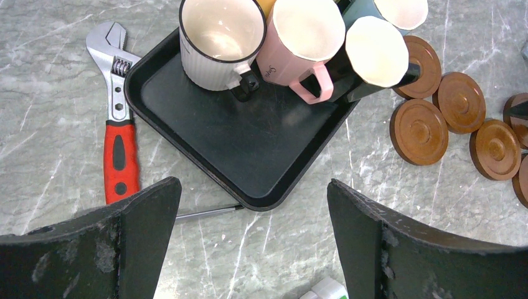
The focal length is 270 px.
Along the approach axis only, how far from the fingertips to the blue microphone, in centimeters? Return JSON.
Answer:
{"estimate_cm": null}
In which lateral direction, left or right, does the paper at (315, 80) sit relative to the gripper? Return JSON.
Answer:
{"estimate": null}
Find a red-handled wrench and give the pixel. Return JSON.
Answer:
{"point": [119, 143]}
